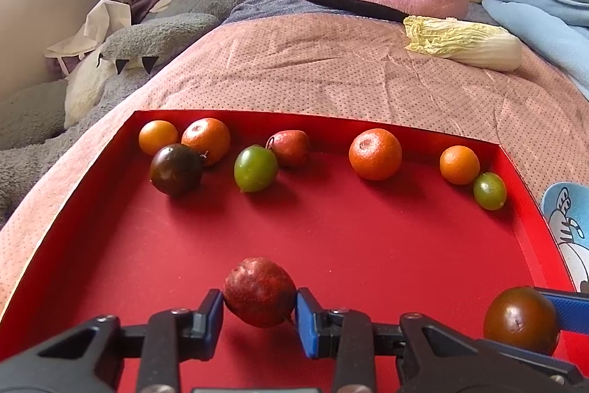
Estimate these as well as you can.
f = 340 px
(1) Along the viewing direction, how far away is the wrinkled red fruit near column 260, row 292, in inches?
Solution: 5.7
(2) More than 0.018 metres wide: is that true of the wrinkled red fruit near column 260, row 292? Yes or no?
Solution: yes
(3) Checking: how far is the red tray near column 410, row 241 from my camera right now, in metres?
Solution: 0.214
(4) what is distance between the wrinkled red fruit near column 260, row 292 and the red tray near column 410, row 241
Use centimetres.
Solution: 12.6
